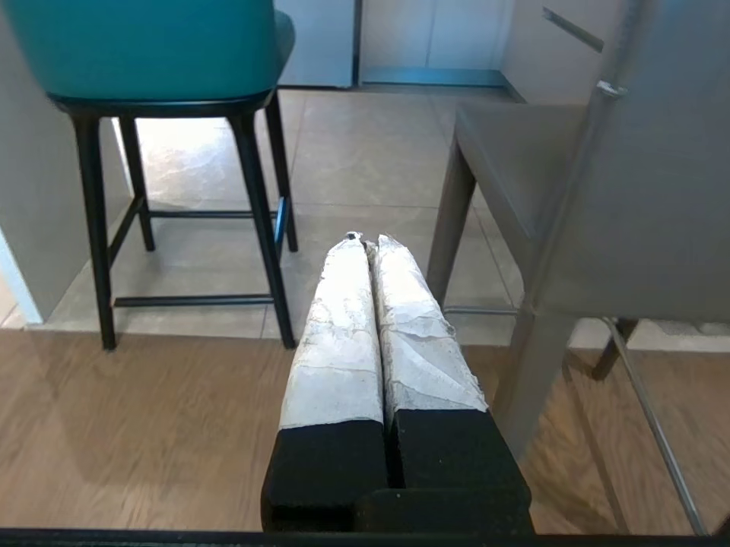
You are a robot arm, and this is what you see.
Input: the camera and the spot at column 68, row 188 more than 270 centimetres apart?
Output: No
